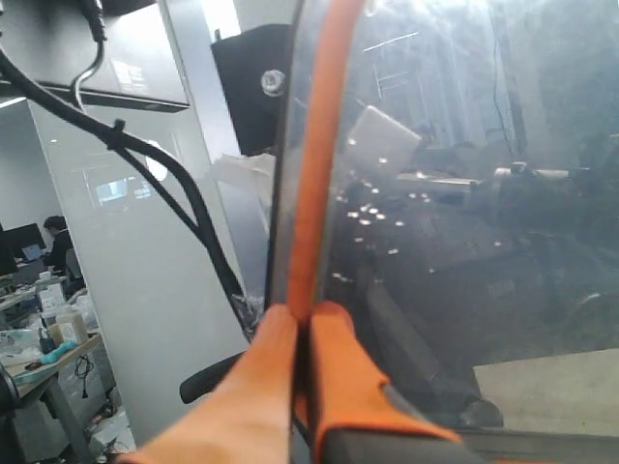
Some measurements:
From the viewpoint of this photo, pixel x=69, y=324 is 62.8 in away.
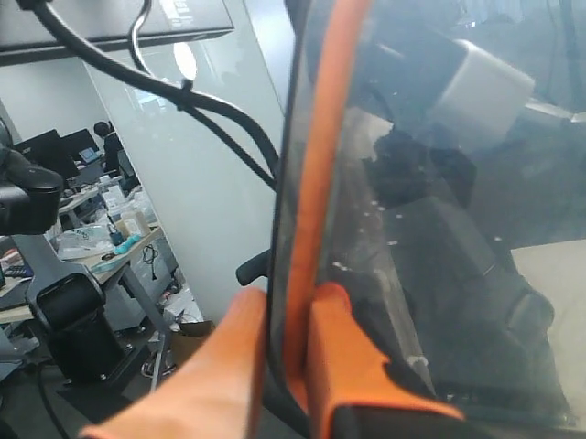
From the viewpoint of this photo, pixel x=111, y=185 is 67.7 in away.
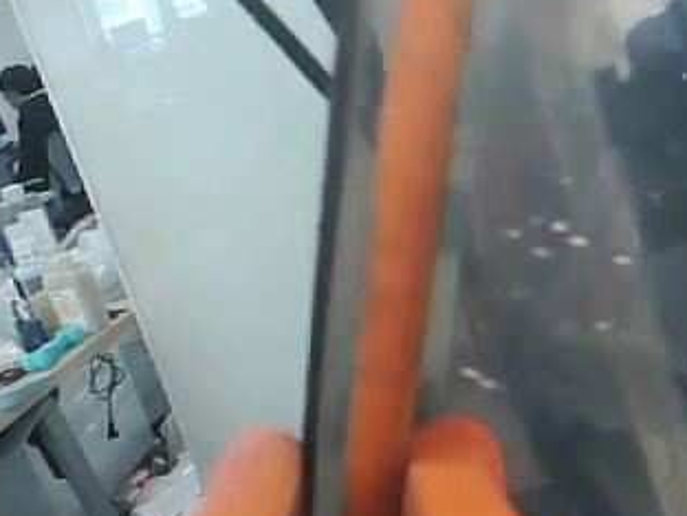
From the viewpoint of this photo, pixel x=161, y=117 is 61.2 in away.
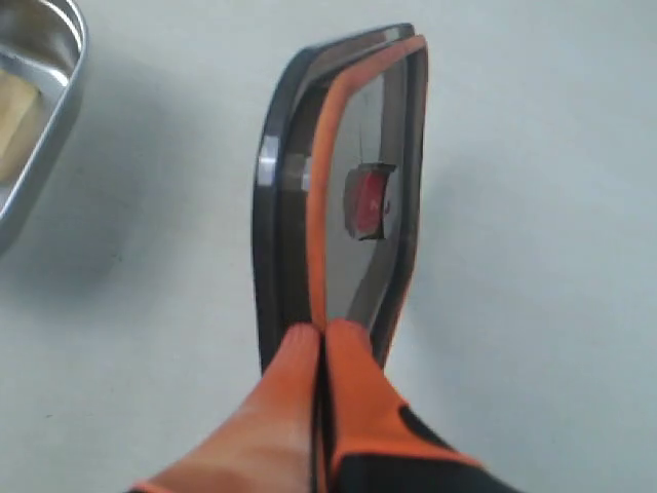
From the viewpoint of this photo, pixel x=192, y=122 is 12.6 in away.
